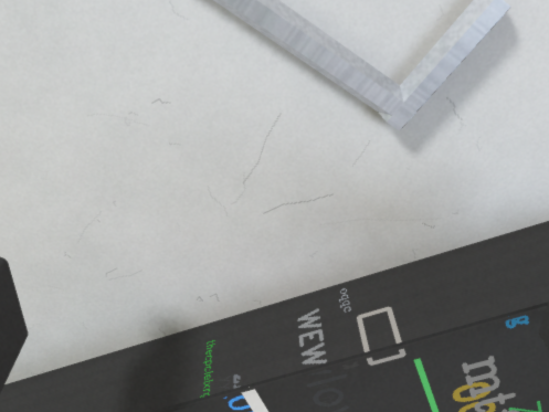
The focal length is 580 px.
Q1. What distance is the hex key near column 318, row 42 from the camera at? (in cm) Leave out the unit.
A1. 11.0

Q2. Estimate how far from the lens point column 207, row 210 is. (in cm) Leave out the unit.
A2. 13.7

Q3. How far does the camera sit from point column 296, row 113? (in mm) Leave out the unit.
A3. 124

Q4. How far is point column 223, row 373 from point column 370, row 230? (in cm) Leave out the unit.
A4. 5.0

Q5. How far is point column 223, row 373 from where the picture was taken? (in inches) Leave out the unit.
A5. 5.5

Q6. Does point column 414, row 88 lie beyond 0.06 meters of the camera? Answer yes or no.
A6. Yes.

